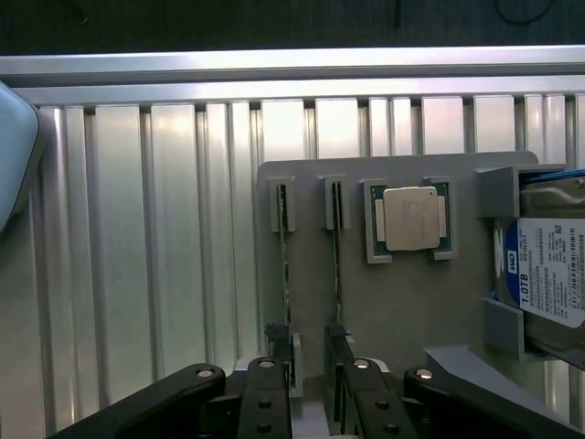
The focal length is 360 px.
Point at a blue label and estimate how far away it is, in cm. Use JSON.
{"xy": [510, 242], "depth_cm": 23.8}
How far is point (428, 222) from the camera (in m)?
0.247
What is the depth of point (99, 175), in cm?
25.9
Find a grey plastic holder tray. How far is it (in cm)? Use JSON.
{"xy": [413, 304], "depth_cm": 26.2}
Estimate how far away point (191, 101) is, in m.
0.261
